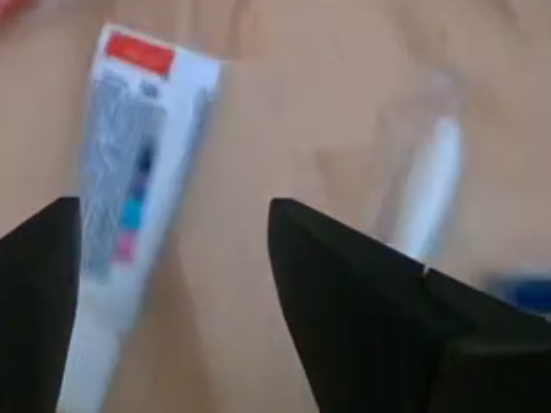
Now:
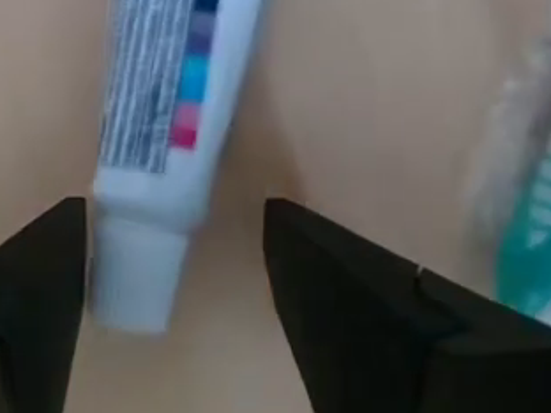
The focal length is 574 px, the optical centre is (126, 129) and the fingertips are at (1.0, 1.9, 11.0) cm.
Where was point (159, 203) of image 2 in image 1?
[104, 298]
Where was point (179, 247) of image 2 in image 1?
[113, 346]
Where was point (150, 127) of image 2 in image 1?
[100, 244]
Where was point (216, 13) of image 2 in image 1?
[150, 174]
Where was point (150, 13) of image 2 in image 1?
[106, 168]
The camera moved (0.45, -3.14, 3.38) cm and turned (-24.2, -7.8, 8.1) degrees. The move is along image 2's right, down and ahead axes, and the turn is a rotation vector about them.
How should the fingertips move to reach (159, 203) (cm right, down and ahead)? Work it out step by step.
Match in image 1: (104, 298)
Lens distortion: small
Corrected for the turn = (104, 298) rotated by (24.2, 7.8, -8.1) degrees = (189, 47)
Shift in y = 47 - 203 = -156 px
Pixels from centre = 47 - 129 = -82 px
Depth = (focal length · move down - pixels from centre · move ahead) / shift = (574 · (-3.14) - (-82) · 3.38) / (-156) = (-1802.36 - (-277.16)) / (-156) = -1525.2 / (-156) = 9.8 cm
Right of the camera = (x - centre x) · depth / focal length = (159 - 126) · 9.8 / 574 = 0.6 cm
Down from the camera = (y - centre y) · depth / focal length = (203 - 129) · 9.8 / 574 = 1.3 cm
Offset = (right, down, depth) - fingertips = (0.6, 1.3, 9.8) - (1.0, 1.9, 11.0) = (-0.4, -0.6, -1.2) cm
Between the fingers? maybe
